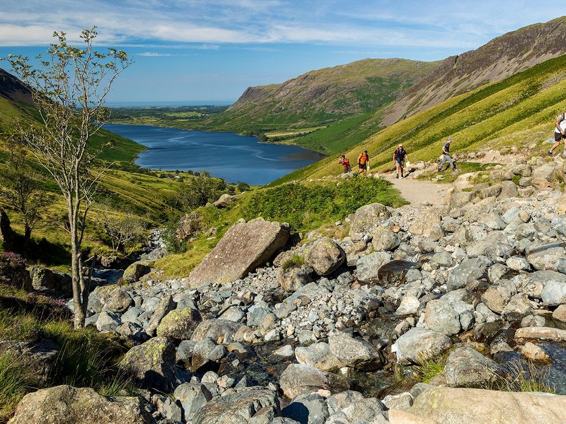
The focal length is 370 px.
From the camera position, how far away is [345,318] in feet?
62.8

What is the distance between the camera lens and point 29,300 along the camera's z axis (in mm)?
17909

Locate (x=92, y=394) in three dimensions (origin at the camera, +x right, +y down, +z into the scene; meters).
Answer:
(-4.07, 3.95, 8.36)

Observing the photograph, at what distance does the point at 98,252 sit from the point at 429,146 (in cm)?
5716

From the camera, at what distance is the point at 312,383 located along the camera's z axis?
1381 cm

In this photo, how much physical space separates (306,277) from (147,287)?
15412 mm

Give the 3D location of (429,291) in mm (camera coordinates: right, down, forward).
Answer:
(7774, 4217, 19010)

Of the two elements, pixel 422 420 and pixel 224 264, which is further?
pixel 224 264

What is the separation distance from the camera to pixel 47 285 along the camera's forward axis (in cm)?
3271

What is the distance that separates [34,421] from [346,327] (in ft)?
44.7

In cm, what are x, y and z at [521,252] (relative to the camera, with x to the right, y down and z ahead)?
(1317, 222, 1946)

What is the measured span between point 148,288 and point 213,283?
6.96 m

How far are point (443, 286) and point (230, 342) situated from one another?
37.7 feet

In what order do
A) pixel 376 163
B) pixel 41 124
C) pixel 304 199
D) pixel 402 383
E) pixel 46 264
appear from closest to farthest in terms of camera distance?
pixel 402 383, pixel 41 124, pixel 304 199, pixel 46 264, pixel 376 163

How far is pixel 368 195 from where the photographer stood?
35039 millimetres

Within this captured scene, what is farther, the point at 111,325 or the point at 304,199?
the point at 304,199

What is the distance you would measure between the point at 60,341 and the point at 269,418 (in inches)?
278

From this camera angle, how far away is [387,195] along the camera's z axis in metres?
33.7

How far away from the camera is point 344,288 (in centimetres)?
2250

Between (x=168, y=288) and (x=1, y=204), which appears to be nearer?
(x=168, y=288)

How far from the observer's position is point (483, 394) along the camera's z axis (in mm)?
7748

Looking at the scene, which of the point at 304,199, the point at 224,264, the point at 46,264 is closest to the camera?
the point at 224,264

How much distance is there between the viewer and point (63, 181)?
1853 cm
